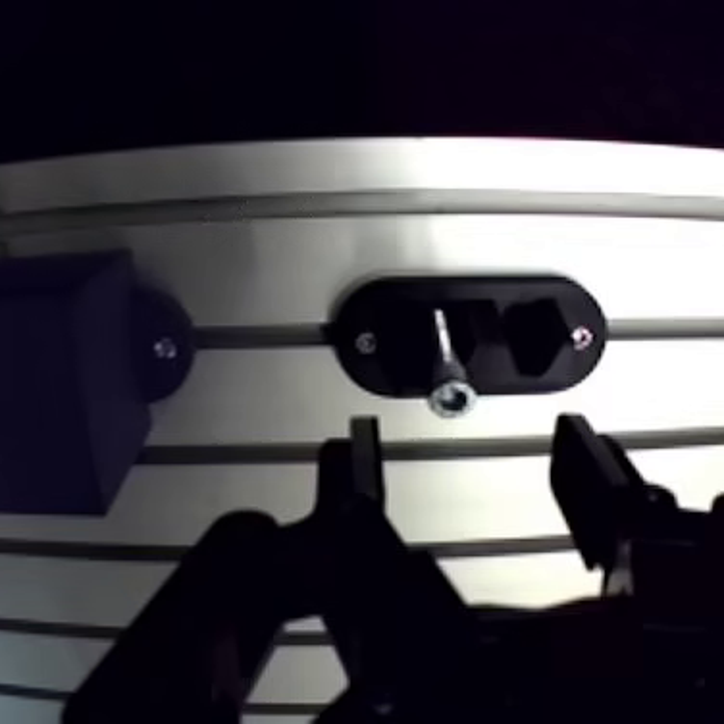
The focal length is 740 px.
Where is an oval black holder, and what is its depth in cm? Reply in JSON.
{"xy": [524, 326], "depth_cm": 25.4}
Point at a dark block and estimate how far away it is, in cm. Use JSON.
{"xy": [22, 411], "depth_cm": 21.9}
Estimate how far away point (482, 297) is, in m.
0.265
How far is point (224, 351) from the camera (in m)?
0.286
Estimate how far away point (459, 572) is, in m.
0.321
